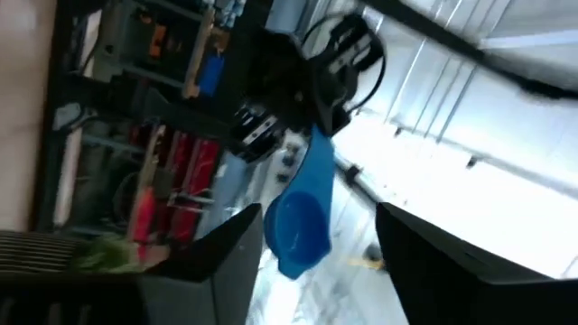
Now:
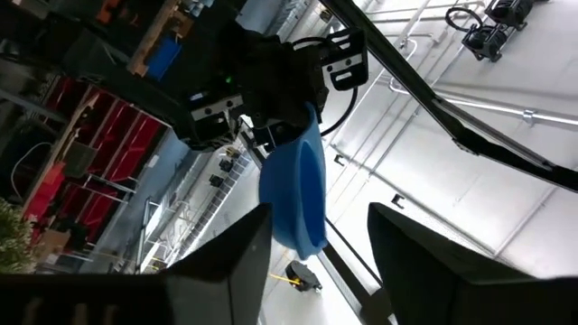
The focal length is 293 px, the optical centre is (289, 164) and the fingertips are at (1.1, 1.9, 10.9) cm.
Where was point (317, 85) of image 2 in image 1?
[330, 86]
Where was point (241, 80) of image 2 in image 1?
[269, 105]
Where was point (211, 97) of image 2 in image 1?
[254, 123]
